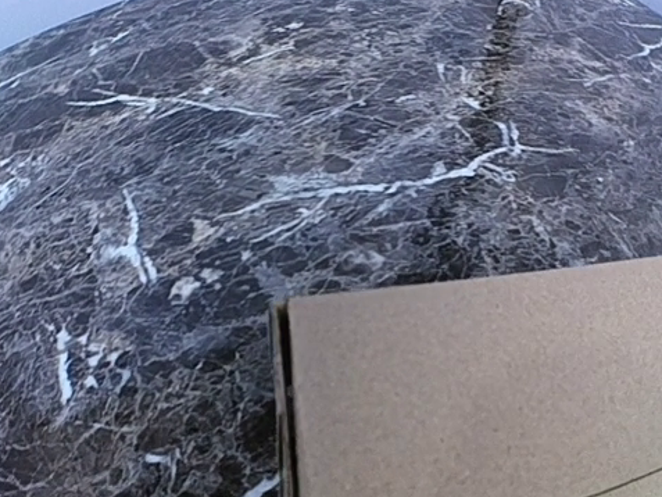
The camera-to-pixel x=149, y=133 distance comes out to 28.9 cm.
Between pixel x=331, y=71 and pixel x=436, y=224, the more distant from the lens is pixel x=331, y=71.
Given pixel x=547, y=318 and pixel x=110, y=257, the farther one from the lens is pixel x=110, y=257.
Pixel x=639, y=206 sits 25.8 cm from the camera.
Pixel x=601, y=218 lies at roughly 25.2 cm from the camera.
